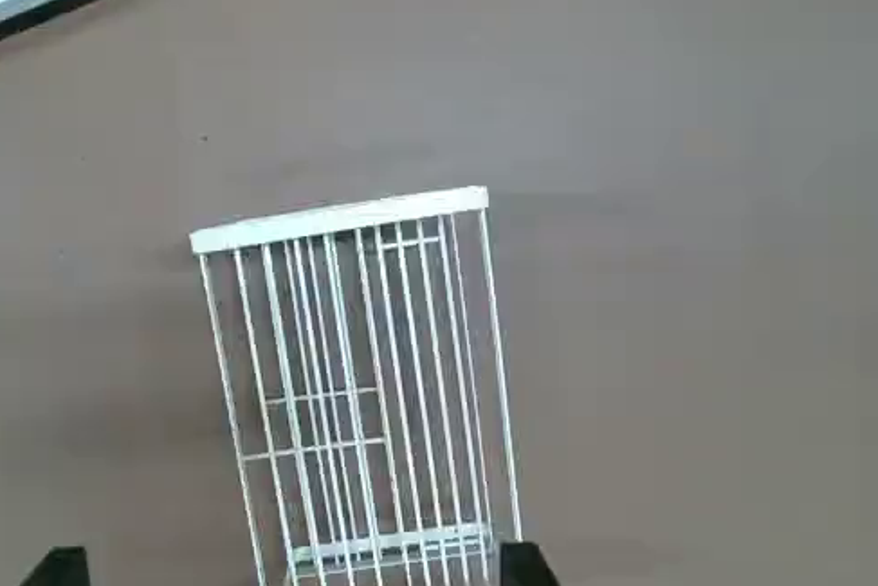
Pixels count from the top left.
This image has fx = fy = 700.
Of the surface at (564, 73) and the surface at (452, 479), the surface at (564, 73) is lower.
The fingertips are seventeen inches off the table.
